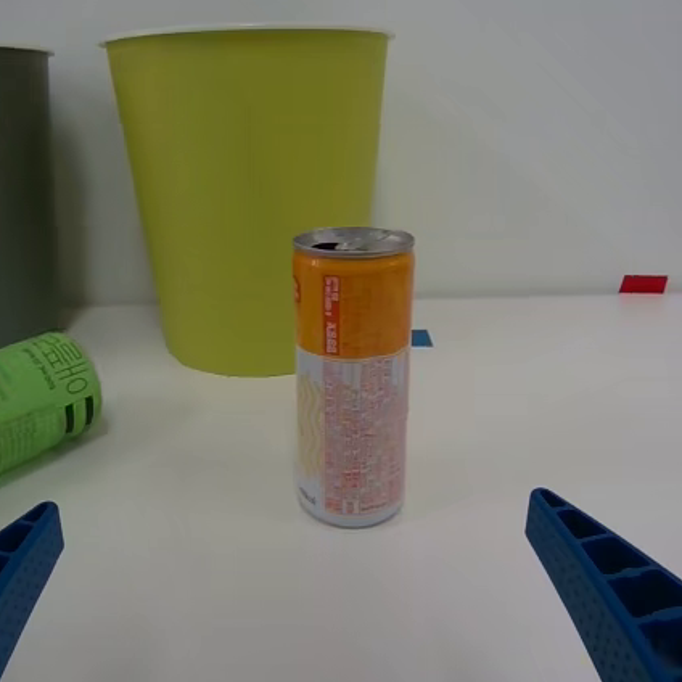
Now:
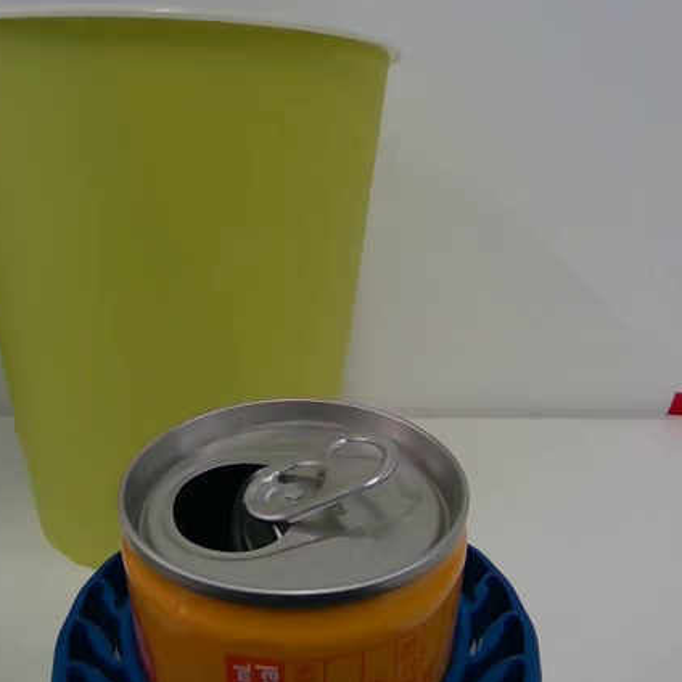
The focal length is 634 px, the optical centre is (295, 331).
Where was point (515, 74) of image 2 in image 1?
[488, 36]
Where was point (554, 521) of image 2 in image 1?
[515, 347]
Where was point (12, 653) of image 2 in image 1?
[176, 404]
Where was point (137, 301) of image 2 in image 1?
[243, 192]
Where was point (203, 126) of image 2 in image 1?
[280, 87]
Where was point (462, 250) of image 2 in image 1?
[455, 169]
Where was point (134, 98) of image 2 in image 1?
[242, 73]
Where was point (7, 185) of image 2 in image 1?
[167, 127]
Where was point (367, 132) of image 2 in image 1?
[376, 85]
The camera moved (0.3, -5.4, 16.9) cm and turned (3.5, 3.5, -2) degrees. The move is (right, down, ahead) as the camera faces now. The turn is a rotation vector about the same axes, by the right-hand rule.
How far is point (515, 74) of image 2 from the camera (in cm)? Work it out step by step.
In image 1: (488, 36)
Lens distortion: small
With the camera's turn undone = (488, 36) rotated by (-3.5, -3.5, 2) degrees = (451, 92)
Disparity in x = 451 - 515 = -64 px
Pixels from centre = 451 - 295 = 156 px
Depth = (focal length · move right - pixels from centre · move ahead) / disparity = (634 · 0.3 - 156 · 16.9) / (-64) = (190.2 - 2636.4) / (-64) = -2446.2 / (-64) = 38.2 cm
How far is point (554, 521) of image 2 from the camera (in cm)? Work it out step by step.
In image 1: (515, 347)
Lens distortion: small
With the camera's turn undone = (515, 347) rotated by (-3.5, -3.5, 2) degrees = (472, 392)
Disparity in y = 392 - 521 = -129 px
Pixels from centre = 392 - 331 = 61 px
Depth = (focal length · move down - pixels from centre · move ahead) / disparity = (634 · (-5.4) - 61 · 16.9) / (-129) = (-3423.6 - 1030.9) / (-129) = -4454.5 / (-129) = 34.5 cm
